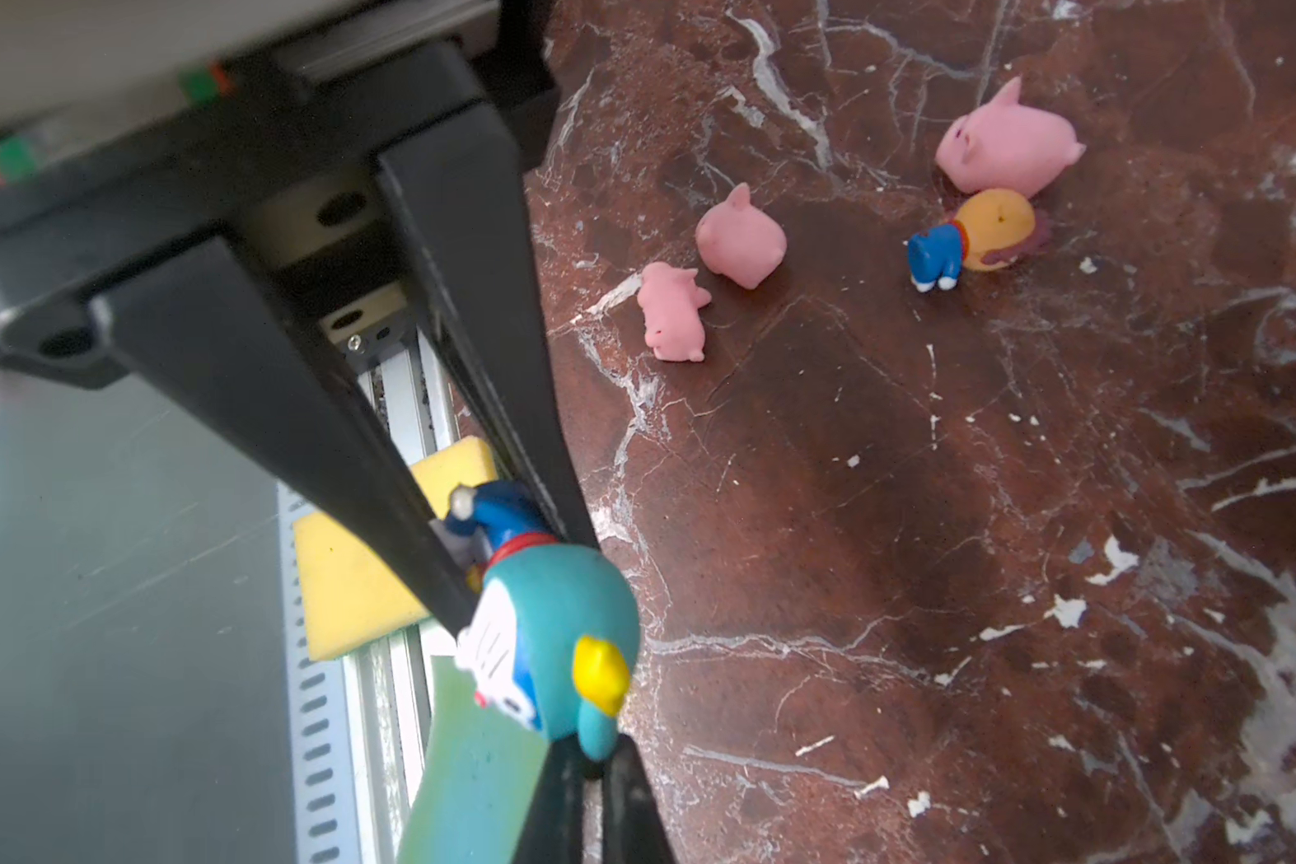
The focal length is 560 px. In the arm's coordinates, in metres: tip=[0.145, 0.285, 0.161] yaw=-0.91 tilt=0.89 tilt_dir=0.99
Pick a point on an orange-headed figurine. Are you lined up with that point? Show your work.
Orange-headed figurine: pixel (970, 236)
Going straight down, the gripper lands at: (720, 700)
Error right in the image ≈ 0.117 m
Error up in the image ≈ 0.161 m
Image right, in the arm's axes = (cos(yaw), sin(yaw)) = (cos(-0.91), sin(-0.91)) = (0.614, -0.790)
Image up, in the arm's axes = (-sin(yaw), cos(yaw)) = (0.790, 0.614)
Move = error right * image right + error up * image up = 0.117 * (0.614, -0.790) + 0.161 * (0.790, 0.614) = (0.199, 0.006) m
Goal = tip + move = (0.145, 0.285) + (0.199, 0.006) = (0.344, 0.291) m
Distance to move = sqrt(0.199^2 + 0.006^2) = 0.199 m
Lined up (within 0.02 m)? 0.199 >= 0.02, so no
